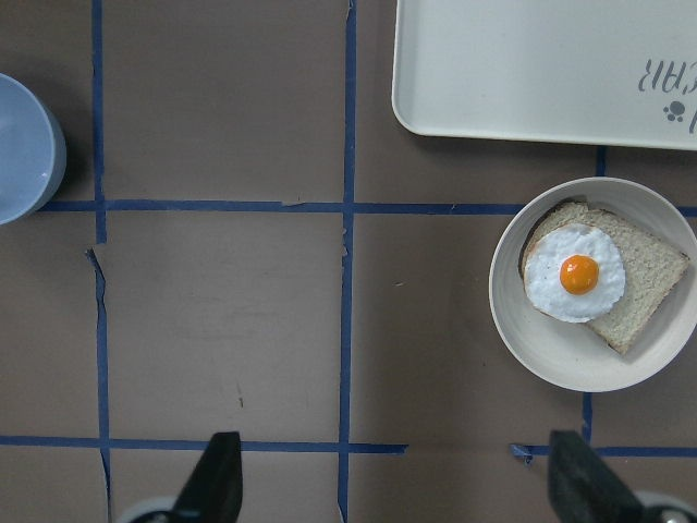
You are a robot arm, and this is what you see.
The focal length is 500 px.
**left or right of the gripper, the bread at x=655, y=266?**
Right.

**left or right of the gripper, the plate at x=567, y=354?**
Right.

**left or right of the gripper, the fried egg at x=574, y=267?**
Right.

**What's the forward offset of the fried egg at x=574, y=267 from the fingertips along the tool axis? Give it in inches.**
Roughly 12in.

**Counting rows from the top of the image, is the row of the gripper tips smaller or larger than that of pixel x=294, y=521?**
Smaller.

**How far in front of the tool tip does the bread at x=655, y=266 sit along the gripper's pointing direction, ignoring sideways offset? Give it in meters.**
Roughly 0.31m.

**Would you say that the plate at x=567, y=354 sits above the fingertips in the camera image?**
Yes.

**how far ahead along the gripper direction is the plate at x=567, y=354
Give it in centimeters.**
Roughly 33cm.

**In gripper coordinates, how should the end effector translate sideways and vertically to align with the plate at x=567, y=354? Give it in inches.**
Right 8in / down 3in.

